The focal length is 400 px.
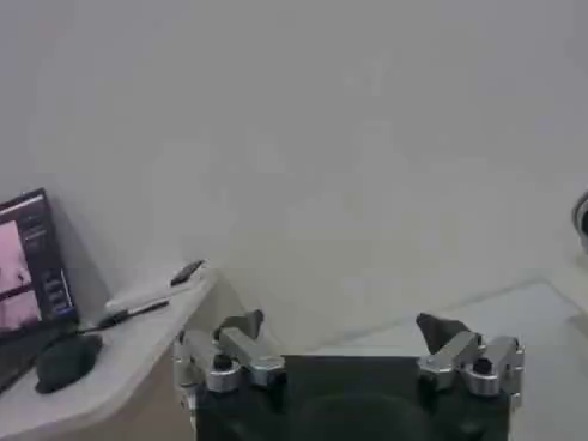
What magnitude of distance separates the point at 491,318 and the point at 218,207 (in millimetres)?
496

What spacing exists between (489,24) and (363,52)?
0.626ft

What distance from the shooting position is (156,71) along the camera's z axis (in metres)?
0.680

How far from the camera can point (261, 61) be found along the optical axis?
0.644 metres

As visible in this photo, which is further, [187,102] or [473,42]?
[187,102]

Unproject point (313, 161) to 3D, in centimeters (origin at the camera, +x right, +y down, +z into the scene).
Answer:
(3.4, -9.9, 66.7)

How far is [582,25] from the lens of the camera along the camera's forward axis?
54.6 centimetres

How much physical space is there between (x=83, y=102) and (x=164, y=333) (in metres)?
0.440

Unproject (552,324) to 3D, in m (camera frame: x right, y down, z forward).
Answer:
(0.376, 0.151, 0.540)

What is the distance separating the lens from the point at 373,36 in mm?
605

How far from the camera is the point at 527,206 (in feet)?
2.038

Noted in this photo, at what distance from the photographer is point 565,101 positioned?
1.886ft

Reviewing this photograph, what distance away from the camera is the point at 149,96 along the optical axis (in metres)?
0.692

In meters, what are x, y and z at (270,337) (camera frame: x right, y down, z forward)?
(-0.044, 0.222, 0.754)

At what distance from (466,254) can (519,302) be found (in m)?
0.112

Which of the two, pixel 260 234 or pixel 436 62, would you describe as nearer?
pixel 436 62

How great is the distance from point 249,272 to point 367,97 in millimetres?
368

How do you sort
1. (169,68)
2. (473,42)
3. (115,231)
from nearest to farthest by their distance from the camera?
1. (473,42)
2. (169,68)
3. (115,231)

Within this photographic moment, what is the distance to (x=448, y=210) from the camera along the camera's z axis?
2.117ft

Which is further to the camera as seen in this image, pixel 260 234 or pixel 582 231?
pixel 260 234

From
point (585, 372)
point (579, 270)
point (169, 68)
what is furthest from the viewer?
point (169, 68)

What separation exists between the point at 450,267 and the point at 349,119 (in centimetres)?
30.8

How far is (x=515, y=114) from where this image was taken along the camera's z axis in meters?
0.592
